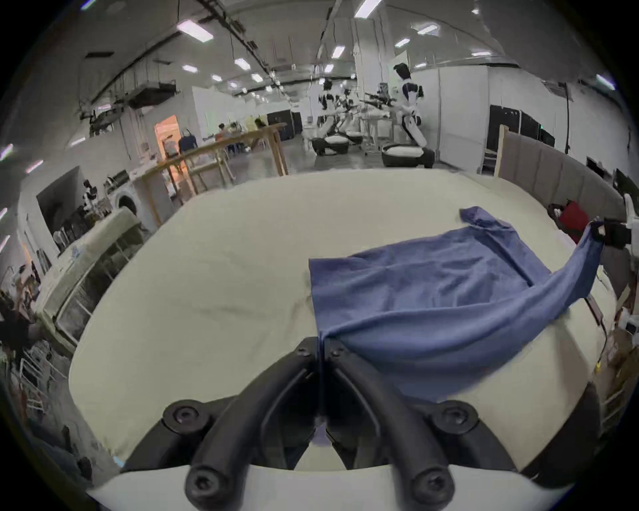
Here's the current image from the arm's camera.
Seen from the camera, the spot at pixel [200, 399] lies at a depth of 7.4 inches.
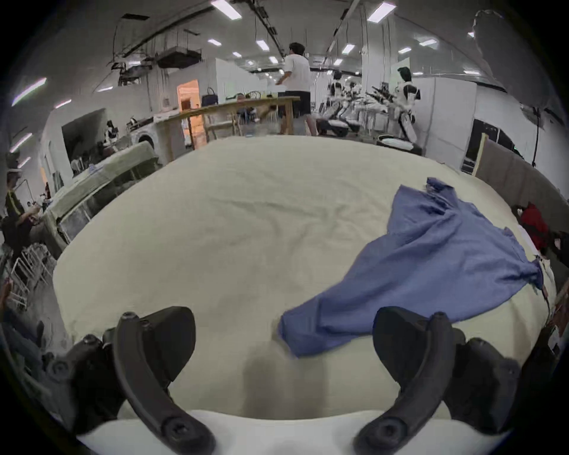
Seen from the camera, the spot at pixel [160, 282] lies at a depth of 7.0 inches.
